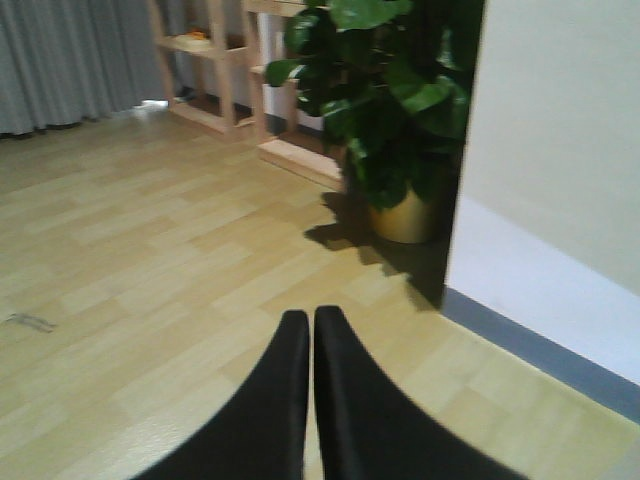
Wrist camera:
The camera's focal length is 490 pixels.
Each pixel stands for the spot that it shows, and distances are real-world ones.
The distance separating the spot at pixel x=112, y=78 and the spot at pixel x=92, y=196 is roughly 1.2 metres.
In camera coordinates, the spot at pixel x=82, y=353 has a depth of 1.4 metres.
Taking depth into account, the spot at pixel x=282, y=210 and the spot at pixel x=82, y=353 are 1.0 metres apart.
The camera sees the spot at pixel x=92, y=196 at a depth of 2.2 metres.
